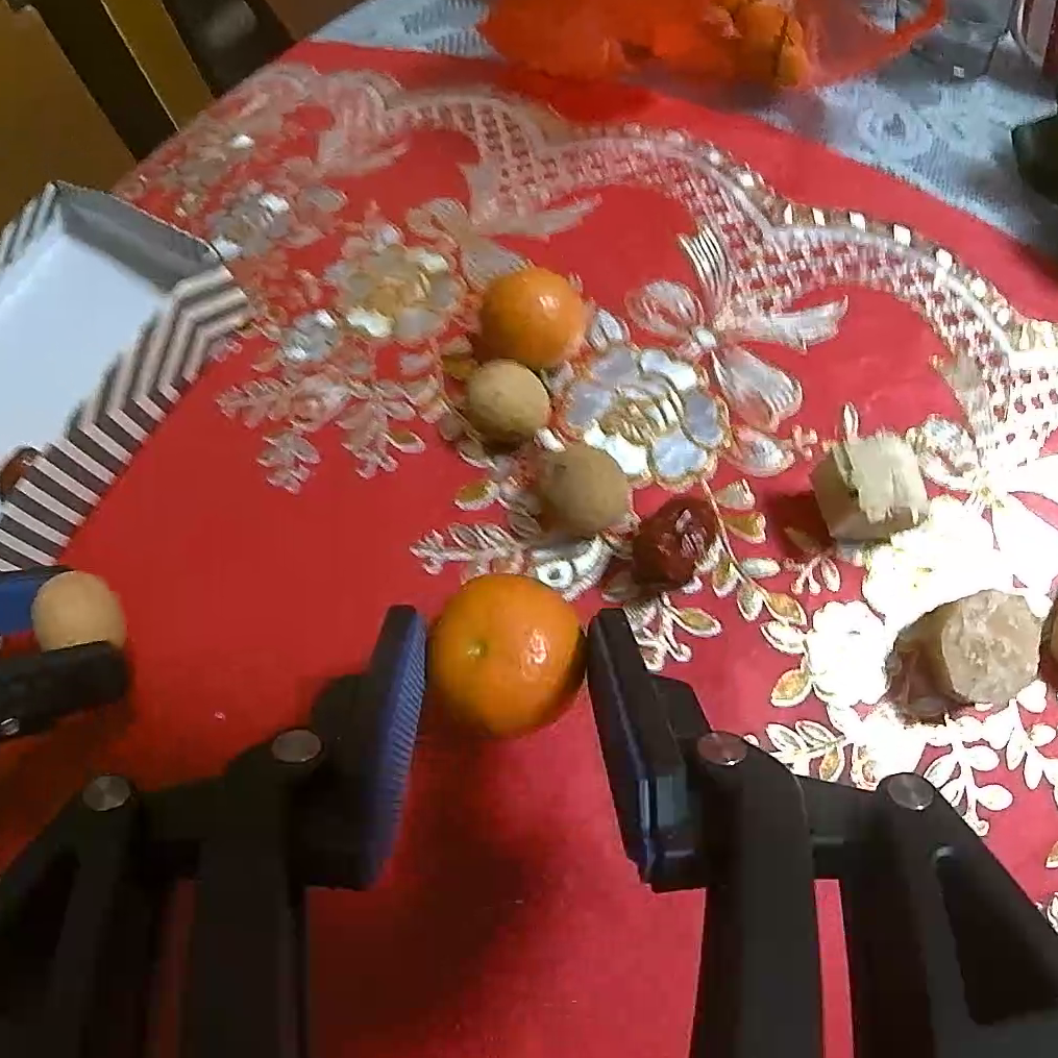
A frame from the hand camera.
(1) I'd like to know the width of the tangerine at <507, 655>. Give it in centimeters. Just the number.
Solution: 2.9
(2) Which is at less depth: the tangerine at <507, 655> or the tray?
Solution: tangerine
